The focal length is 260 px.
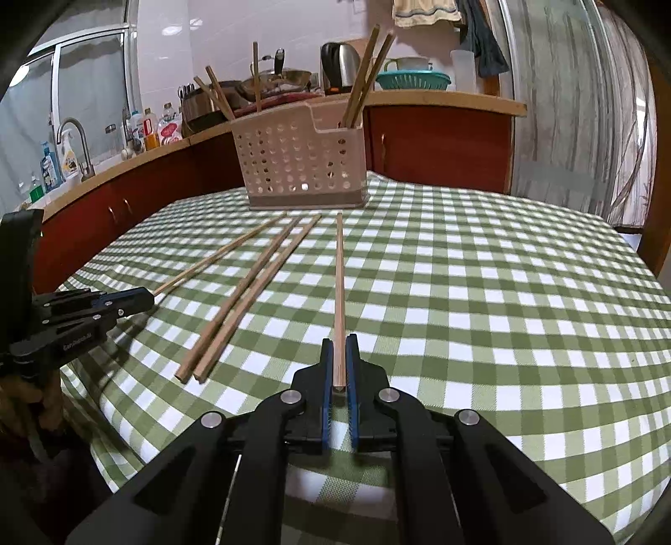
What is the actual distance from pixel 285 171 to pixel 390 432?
1.088 feet

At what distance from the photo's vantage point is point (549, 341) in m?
0.123

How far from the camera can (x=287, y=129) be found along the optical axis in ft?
0.918

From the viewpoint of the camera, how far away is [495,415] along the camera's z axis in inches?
3.79

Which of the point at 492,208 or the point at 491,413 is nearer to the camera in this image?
the point at 491,413

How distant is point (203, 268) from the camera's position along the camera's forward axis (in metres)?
0.249

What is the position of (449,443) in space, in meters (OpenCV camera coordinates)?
(0.032, 0.046, 0.058)

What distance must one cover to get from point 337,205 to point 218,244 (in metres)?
0.162

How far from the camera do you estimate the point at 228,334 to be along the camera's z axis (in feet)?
0.534

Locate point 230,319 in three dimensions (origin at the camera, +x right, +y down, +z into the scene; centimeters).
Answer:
(-7.7, 2.6, 17.2)

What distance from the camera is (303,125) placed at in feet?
0.889

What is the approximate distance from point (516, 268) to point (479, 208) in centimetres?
14.4

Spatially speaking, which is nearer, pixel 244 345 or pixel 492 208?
pixel 244 345

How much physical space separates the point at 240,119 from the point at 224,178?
2.193ft

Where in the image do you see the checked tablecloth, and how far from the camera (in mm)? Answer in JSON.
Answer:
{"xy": [482, 294], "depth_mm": 170}

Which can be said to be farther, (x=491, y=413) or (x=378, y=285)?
(x=378, y=285)

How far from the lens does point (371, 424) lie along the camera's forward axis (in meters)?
0.065

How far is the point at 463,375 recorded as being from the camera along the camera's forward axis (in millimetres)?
119
